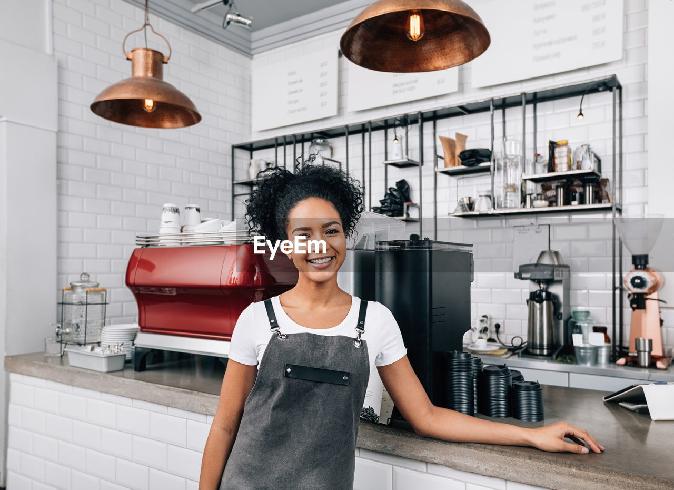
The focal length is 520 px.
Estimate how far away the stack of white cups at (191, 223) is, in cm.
230.1
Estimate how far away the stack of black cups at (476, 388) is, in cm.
151.7
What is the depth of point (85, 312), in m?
2.889
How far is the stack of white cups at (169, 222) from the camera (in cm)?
226.3
